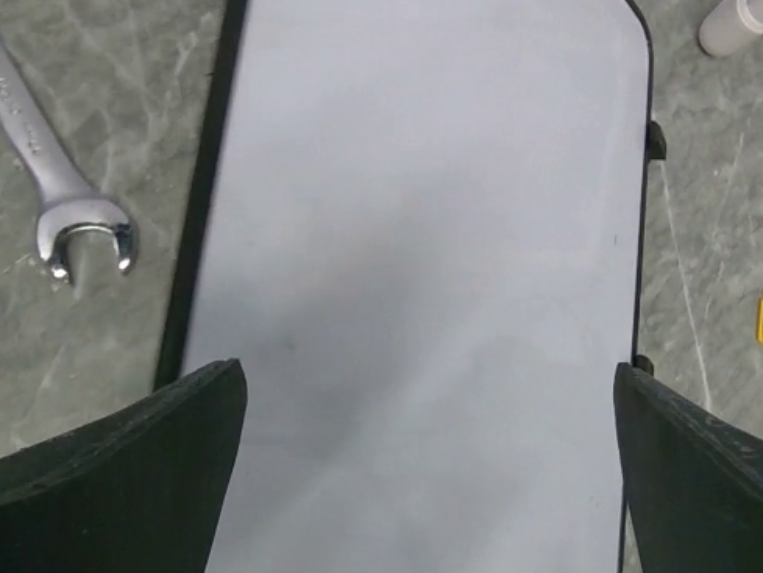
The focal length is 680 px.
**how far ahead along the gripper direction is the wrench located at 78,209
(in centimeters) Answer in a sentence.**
Projected onto the approach axis, the distance from the fingertips to the wrench located at 78,209 comes to 15.5 cm.

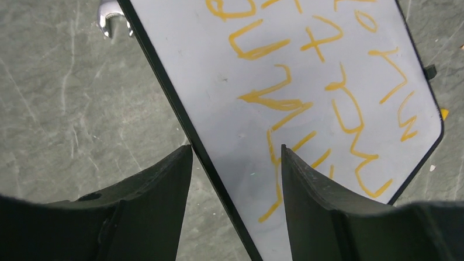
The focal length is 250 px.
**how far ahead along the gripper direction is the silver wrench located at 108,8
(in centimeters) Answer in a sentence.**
Projected onto the approach axis, the distance from the fingertips to the silver wrench located at 108,8 comes to 19.9 cm.

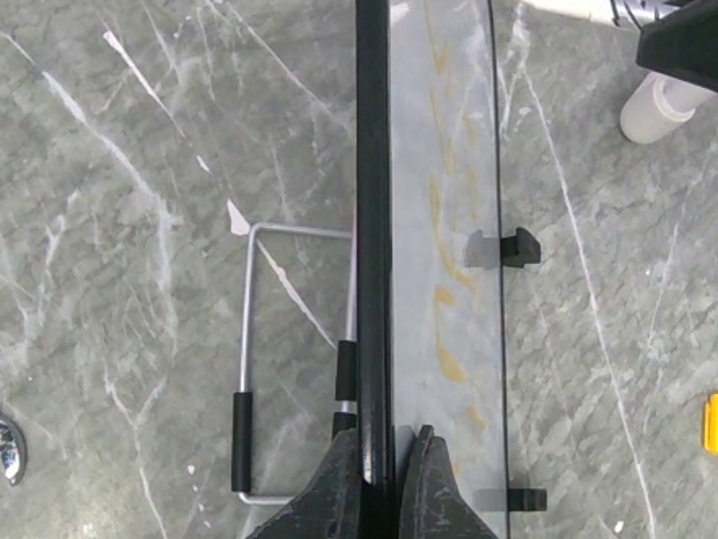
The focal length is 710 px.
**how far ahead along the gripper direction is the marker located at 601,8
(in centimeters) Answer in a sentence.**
Projected onto the approach axis, the distance from the fingertips to the marker located at 601,8 comes to 16.6 cm.

